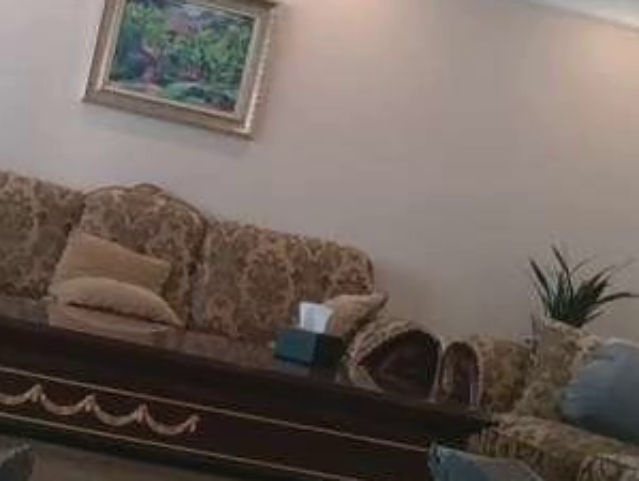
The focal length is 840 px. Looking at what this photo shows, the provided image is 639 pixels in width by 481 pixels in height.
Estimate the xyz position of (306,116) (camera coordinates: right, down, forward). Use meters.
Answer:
(-0.073, -0.587, 4.044)

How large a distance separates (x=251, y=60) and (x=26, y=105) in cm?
106.8

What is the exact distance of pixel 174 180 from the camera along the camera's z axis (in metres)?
3.88

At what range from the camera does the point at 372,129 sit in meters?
4.12

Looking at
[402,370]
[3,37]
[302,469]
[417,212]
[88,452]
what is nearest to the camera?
[302,469]

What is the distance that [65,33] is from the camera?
3.79 m

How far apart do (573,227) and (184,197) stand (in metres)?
1.92

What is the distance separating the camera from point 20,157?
3717 mm

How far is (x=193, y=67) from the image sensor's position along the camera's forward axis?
3.91m

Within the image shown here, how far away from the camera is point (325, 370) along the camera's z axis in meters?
2.02

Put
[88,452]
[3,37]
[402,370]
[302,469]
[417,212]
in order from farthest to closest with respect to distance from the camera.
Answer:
[417,212] > [3,37] > [402,370] > [88,452] > [302,469]

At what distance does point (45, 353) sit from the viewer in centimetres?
164.4

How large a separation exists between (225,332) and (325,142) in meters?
1.11

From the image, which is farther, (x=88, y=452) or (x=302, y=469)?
(x=88, y=452)

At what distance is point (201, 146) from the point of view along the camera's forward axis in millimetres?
3922

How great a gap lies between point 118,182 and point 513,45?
80.48 inches

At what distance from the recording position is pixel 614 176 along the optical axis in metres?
4.41

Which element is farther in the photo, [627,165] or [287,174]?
[627,165]

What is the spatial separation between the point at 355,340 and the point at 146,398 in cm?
154.5

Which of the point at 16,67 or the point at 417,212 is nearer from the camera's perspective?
the point at 16,67

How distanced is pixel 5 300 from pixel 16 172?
6.170 feet

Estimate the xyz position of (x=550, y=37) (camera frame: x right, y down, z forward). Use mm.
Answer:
(1113, -995, 4359)

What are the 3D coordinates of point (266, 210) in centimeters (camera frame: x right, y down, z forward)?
(-26.1, -14.0, 398.0)
